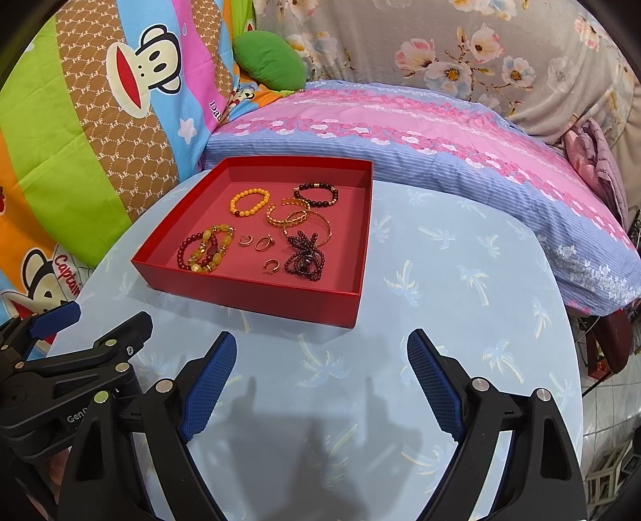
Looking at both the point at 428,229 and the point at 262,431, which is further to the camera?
the point at 428,229

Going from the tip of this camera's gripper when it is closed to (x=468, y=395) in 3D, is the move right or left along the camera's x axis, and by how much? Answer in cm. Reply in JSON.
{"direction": "right", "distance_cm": 4.9}

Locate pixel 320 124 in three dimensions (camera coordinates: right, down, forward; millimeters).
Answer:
(-3, -321, 483)

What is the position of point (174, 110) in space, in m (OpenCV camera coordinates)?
(-0.290, -0.313, 0.349)

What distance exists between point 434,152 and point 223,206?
14.84 inches

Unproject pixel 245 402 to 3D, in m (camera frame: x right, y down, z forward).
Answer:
(-0.060, 0.104, 0.169)

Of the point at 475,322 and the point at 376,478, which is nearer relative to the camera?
the point at 376,478

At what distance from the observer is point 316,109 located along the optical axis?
0.58m

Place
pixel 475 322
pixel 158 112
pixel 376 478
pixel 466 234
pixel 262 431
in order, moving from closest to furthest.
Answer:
1. pixel 376 478
2. pixel 262 431
3. pixel 475 322
4. pixel 466 234
5. pixel 158 112

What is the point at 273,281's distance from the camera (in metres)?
0.25

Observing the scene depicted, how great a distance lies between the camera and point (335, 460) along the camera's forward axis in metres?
0.14

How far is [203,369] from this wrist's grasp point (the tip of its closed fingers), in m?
0.07

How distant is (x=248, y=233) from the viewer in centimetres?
29.7

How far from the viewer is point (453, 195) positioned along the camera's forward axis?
353mm

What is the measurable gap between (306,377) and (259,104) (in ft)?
2.48

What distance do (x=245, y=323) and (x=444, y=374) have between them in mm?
180

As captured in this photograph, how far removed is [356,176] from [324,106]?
41.9cm

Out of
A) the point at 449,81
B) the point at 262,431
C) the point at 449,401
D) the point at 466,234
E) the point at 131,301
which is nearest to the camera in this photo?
the point at 449,401

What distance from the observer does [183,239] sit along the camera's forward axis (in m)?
0.29

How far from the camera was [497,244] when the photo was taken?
275mm

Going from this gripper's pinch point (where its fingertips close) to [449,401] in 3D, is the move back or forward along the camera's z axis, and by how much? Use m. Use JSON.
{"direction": "back", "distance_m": 0.061}

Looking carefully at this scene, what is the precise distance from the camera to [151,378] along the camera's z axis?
17.5cm

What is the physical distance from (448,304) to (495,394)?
6.78 inches

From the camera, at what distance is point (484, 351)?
0.606 ft

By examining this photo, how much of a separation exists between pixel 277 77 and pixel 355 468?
1.01 m

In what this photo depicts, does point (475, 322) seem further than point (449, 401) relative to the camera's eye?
Yes

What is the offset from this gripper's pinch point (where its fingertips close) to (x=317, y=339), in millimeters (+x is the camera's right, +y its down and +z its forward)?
(-4, 23, 76)
